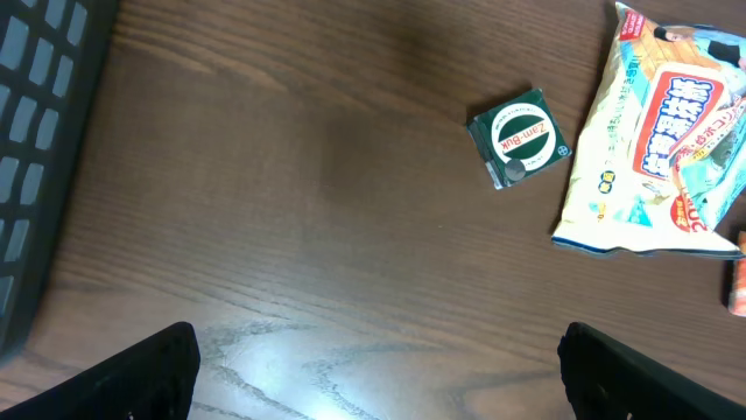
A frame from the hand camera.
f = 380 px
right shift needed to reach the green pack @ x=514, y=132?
yes
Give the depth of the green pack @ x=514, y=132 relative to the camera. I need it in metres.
Looks like 0.304 meters.
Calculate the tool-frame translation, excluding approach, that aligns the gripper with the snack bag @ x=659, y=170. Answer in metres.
Go 0.224 meters right and 0.029 meters down.
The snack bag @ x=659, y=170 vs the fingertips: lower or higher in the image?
In the image, the snack bag @ x=659, y=170 appears higher than the fingertips.
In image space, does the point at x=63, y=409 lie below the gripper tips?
Yes.
